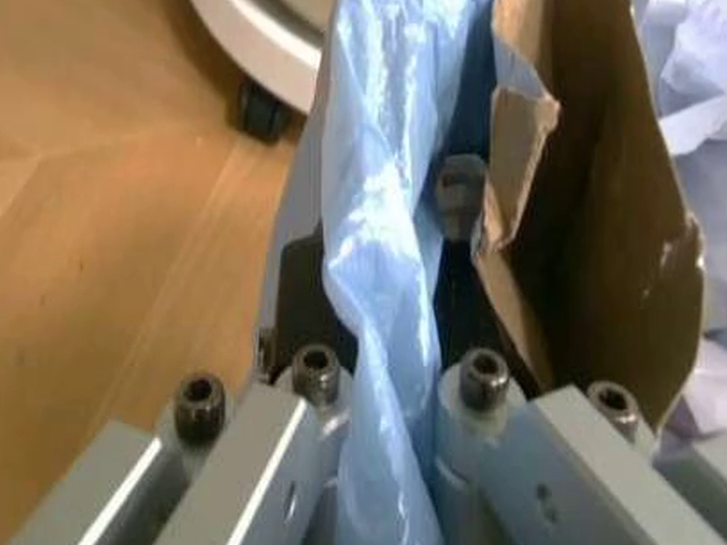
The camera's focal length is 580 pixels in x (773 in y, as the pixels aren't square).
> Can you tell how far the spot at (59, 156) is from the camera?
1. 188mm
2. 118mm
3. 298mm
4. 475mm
4.
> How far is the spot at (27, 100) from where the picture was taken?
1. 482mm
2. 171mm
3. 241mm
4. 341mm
1.
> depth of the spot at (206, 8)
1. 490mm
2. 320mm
1.
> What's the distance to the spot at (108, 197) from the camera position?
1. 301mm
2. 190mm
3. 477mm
3.
